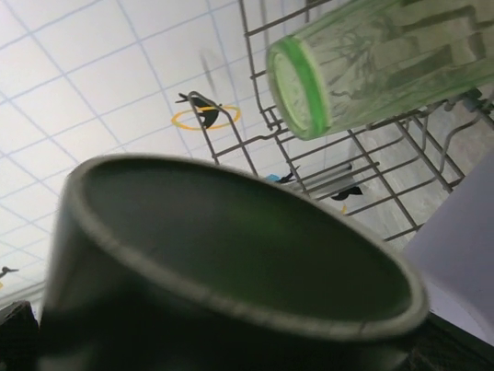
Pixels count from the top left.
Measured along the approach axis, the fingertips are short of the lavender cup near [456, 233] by 3.1 in.
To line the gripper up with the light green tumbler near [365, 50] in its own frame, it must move 2.2 in up.
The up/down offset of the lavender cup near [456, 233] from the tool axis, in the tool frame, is 0.9 in down.
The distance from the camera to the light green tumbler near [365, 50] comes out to 7.0 in.
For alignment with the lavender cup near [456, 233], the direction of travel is right.
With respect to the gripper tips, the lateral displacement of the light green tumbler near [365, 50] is 3.0 in to the right.
